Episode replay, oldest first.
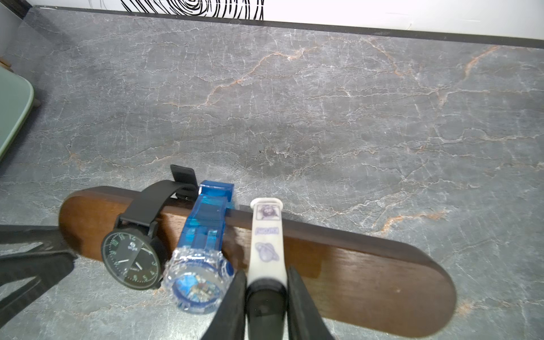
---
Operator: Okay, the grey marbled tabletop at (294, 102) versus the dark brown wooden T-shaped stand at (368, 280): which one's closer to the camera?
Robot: dark brown wooden T-shaped stand
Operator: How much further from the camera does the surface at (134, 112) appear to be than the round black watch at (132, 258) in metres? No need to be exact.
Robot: 0.21
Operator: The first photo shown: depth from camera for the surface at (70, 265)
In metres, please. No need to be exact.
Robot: 0.13
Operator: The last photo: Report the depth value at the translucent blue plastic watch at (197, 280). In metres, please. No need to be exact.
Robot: 0.10
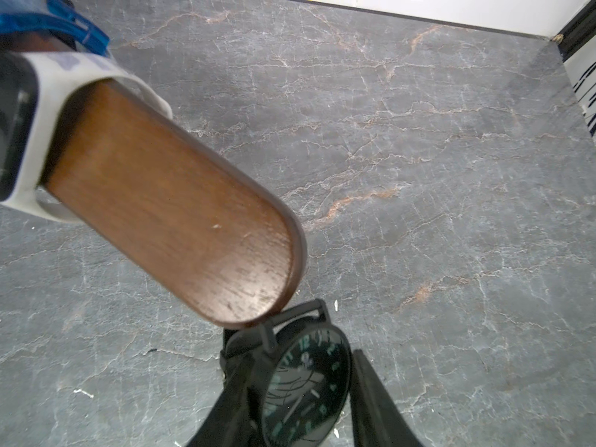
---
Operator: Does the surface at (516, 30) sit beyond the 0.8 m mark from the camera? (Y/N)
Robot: N
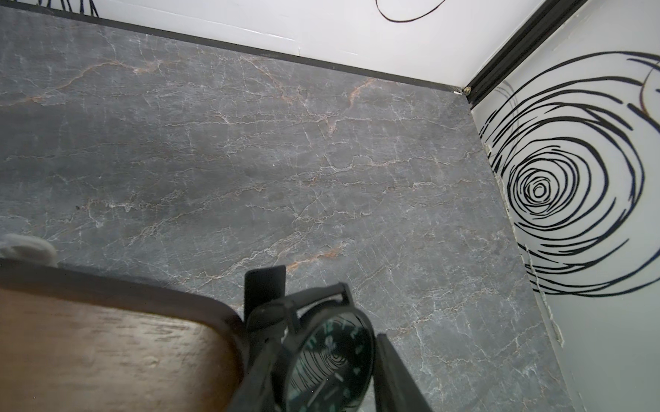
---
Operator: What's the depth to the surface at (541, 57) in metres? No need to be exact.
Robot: 0.40
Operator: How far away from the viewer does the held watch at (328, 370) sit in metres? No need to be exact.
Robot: 0.08
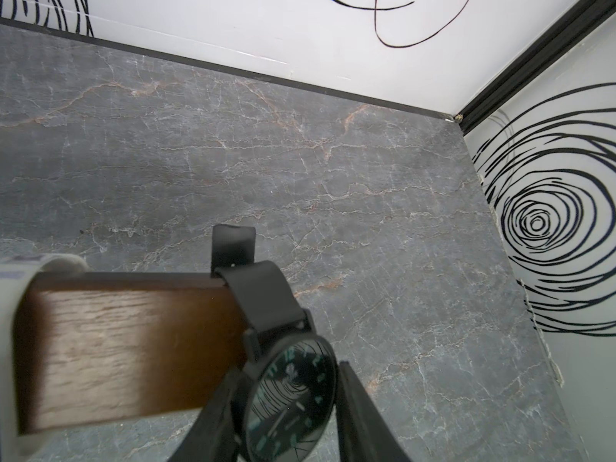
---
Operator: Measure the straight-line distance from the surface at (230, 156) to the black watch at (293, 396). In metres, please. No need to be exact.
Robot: 0.27
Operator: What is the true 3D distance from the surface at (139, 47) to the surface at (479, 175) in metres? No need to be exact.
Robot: 0.59
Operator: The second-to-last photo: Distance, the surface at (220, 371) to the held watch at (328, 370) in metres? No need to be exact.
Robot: 0.04
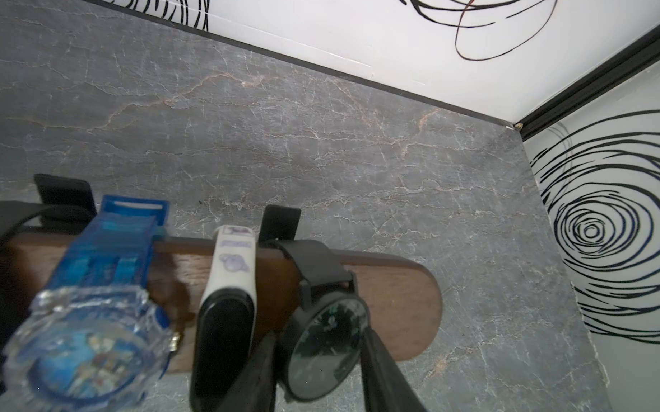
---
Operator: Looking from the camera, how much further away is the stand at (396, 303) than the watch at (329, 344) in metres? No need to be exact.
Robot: 0.03
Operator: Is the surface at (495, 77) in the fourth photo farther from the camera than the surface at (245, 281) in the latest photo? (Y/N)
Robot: Y
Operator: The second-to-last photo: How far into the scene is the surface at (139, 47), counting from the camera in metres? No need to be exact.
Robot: 0.33
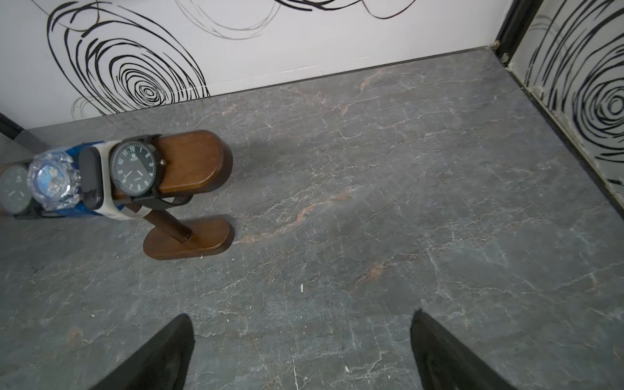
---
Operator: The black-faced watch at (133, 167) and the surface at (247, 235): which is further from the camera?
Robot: surface at (247, 235)
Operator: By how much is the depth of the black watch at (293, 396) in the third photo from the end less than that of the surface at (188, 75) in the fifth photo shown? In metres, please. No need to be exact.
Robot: 0.21
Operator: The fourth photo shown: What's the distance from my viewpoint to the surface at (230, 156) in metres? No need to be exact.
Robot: 0.30
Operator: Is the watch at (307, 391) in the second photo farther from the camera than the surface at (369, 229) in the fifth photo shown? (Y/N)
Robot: N
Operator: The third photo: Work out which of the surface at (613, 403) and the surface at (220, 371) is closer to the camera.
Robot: surface at (220, 371)
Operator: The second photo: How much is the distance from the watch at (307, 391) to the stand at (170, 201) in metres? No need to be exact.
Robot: 0.07
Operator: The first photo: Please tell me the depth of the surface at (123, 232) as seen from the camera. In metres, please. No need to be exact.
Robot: 0.11
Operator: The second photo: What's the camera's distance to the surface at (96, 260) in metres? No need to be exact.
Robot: 0.22
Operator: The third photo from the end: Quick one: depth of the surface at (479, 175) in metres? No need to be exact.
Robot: 0.51
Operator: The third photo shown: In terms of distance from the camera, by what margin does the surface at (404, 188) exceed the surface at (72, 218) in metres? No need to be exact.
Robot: 0.12
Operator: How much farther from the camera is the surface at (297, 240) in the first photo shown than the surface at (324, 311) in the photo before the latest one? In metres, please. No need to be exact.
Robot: 0.02
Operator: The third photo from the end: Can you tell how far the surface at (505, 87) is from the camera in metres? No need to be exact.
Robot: 0.45
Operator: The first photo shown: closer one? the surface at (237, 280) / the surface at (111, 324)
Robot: surface at (237, 280)
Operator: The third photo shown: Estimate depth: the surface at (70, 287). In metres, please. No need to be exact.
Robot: 0.08
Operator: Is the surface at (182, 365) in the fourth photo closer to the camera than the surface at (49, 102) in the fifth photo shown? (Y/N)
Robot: Y
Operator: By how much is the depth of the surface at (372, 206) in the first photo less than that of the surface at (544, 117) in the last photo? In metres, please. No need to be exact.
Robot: 0.07
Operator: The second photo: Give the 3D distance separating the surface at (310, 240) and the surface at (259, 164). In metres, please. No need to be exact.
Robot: 0.09
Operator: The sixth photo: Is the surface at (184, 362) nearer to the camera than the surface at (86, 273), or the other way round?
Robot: surface at (184, 362)
